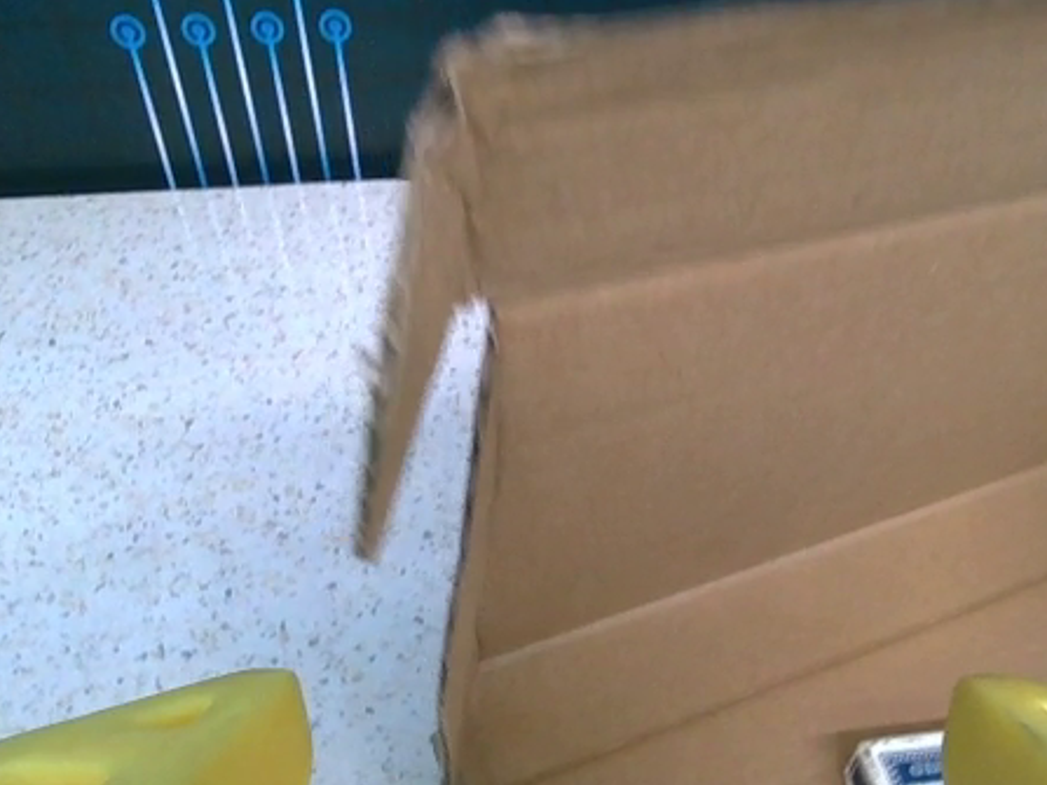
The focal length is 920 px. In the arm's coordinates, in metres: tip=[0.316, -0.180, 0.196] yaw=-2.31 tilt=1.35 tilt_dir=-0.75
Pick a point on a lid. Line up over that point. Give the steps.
Lid: at (870, 132)
Where the gripper would land: below the image
Gap right in the image ≈ 0.028 m
Gap up in the image ≈ 0.061 m
Image right, in the arm's axes = (cos(yaw), sin(yaw)) = (cos(-2.31), sin(-2.31)) = (-0.674, -0.739)
Image up, in the arm's axes = (-sin(yaw), cos(yaw)) = (0.739, -0.674)
Move = gap right * image right + gap up * image up = 0.028 * (-0.674, -0.739) + 0.061 * (0.739, -0.674) = (0.026, -0.062) m
Goal = tip + move = (0.316, -0.180) + (0.026, -0.062) = (0.342, -0.242) m
Distance to move = sqrt(0.026^2 + (-0.062)^2) = 0.067 m
Lined up before the move (within 0.02 m)? 0.067 >= 0.02, so no
